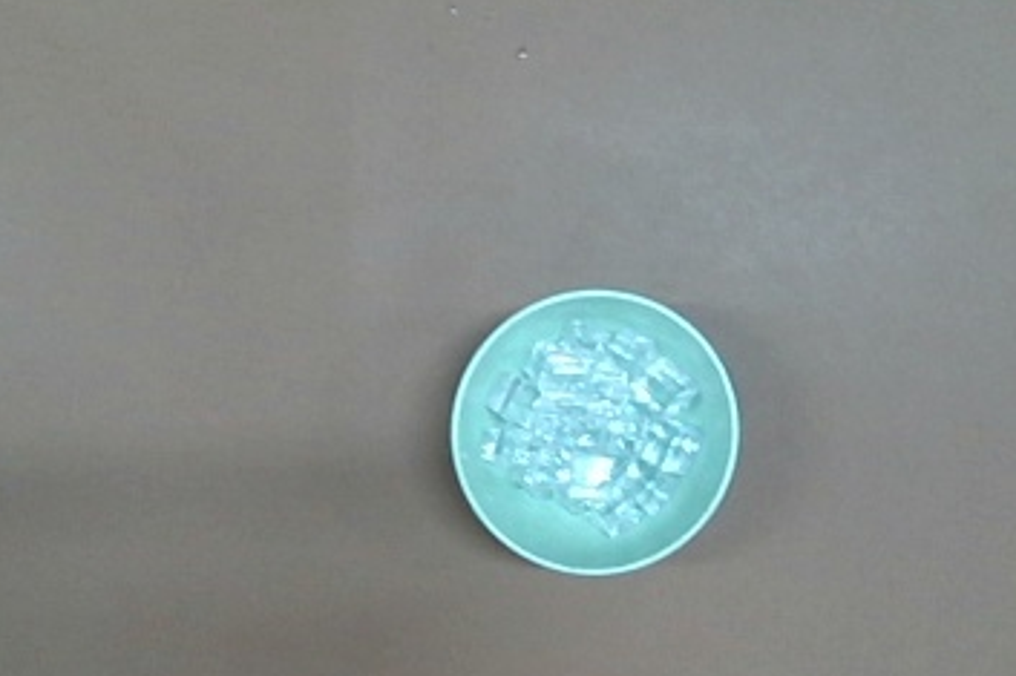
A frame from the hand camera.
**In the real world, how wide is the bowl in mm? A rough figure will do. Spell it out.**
one hundred thirty-eight millimetres

